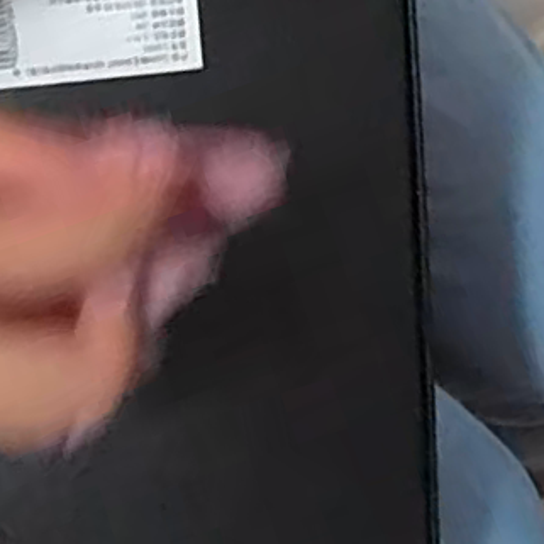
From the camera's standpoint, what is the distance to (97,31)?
0.301 m

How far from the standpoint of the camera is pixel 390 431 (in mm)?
336

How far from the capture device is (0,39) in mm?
297

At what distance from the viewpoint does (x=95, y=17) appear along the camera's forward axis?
30.0cm

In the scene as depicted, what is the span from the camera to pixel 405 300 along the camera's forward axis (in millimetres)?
328

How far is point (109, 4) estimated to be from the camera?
300mm

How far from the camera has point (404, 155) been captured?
316 mm

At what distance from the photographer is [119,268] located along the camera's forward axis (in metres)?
0.241

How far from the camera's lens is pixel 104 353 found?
0.778ft
